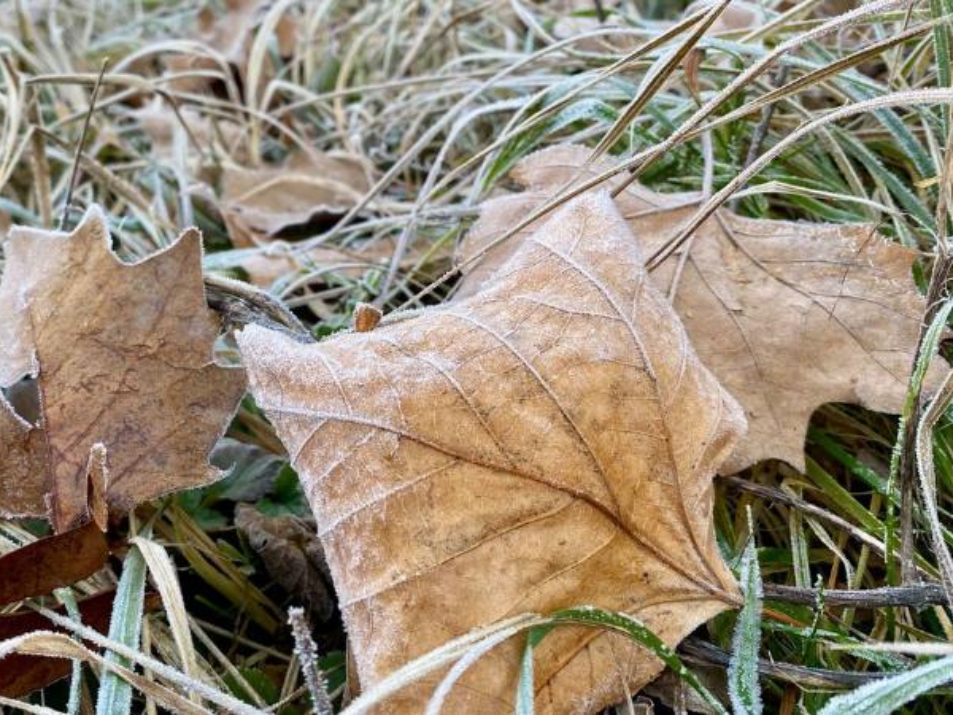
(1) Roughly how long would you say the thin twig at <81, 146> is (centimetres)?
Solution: 6
